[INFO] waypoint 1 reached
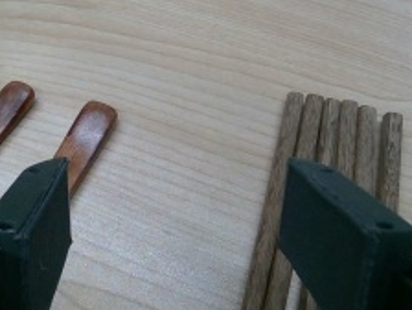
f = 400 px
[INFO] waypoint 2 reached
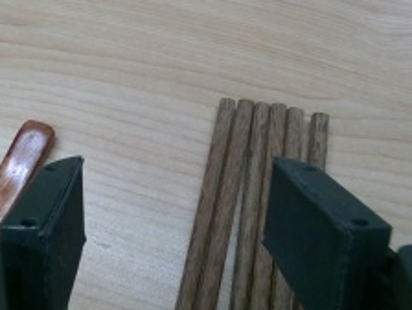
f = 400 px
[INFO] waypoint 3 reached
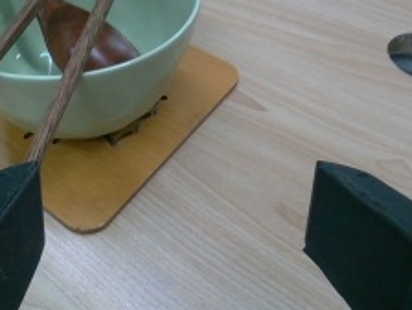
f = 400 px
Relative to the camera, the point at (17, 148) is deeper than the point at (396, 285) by 4.8 inches.
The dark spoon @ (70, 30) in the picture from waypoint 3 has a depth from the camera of 7.9 inches.
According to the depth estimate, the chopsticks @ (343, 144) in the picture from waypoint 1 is 6.6 inches from the camera.
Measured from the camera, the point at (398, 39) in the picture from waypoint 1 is 8.2 inches away.
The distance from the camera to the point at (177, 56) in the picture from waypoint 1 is 7.7 inches.
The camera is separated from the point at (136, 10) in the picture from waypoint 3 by 8.9 inches.
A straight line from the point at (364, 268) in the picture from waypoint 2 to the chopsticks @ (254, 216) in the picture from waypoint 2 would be 3.1 inches long.
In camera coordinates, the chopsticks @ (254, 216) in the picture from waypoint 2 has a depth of 6.0 inches.
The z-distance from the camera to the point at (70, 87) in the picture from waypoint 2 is 7.3 inches.
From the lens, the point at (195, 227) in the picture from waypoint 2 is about 6.0 inches away.
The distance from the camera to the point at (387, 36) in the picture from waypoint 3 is 11.4 inches.
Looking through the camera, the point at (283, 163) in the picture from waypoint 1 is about 6.4 inches away.
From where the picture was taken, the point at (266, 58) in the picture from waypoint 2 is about 7.9 inches away.
